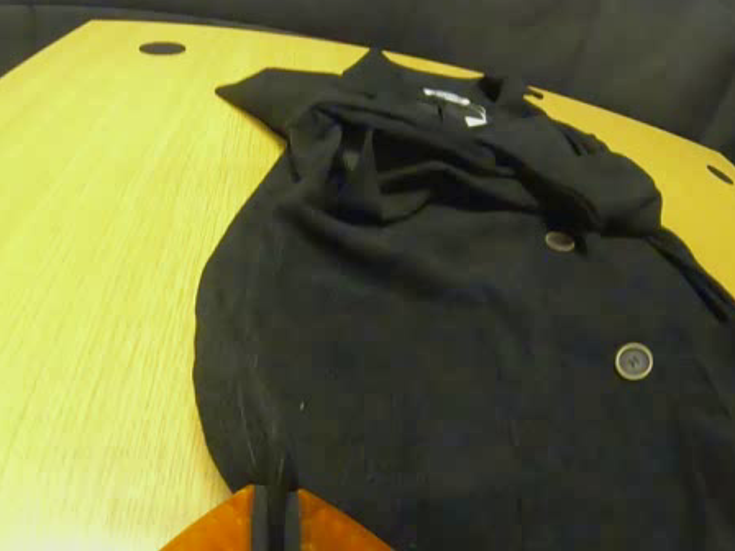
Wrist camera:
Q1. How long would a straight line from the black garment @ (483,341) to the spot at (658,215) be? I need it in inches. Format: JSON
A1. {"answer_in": 8.7}

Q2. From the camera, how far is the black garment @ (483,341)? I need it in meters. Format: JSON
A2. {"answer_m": 0.240}

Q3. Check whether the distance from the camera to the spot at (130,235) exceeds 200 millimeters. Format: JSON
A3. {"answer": true}

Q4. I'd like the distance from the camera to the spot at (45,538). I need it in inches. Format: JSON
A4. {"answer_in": 4.9}

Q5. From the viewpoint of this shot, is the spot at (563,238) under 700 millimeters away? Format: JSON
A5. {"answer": true}

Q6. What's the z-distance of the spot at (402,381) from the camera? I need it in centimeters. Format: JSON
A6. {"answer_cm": 21.4}

